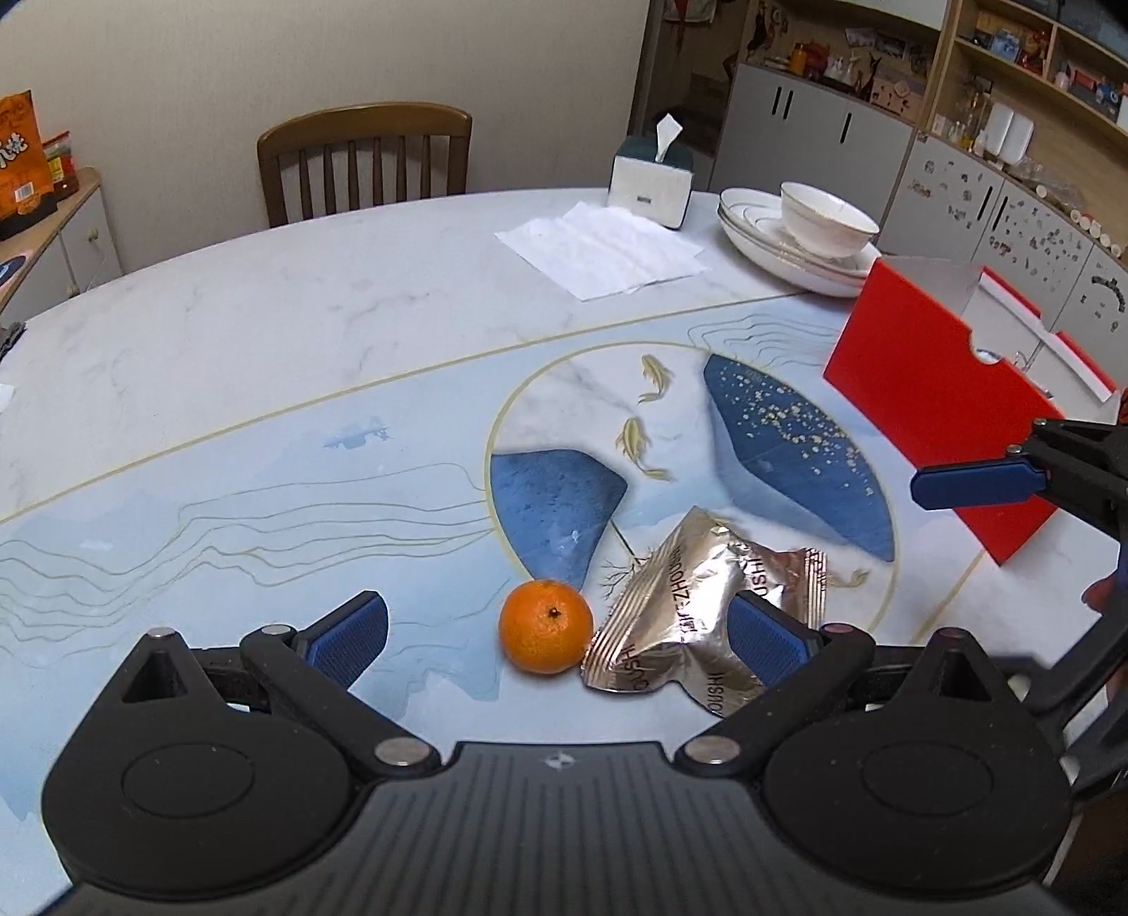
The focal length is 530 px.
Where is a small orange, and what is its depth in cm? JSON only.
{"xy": [546, 624], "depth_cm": 19.0}
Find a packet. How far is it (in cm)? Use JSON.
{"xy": [663, 631], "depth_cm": 19.6}
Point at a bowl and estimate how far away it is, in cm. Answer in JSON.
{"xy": [824, 224], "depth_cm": 42.8}
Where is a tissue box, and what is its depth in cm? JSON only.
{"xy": [652, 189], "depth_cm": 51.1}
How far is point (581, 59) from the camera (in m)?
1.015
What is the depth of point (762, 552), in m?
0.213
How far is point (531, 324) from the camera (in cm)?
37.2
